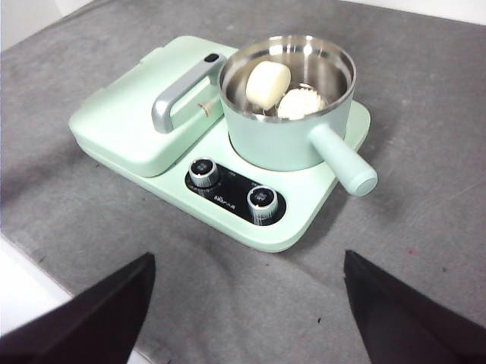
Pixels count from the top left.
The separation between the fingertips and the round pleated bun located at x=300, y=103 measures 321 millimeters.
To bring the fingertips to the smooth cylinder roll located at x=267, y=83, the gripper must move 22 millimeters right, 32 millimeters up and 327 millimeters forward.
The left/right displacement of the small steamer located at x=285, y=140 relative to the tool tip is 38 millimeters right.
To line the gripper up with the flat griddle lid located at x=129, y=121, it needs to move 154 millimeters left.
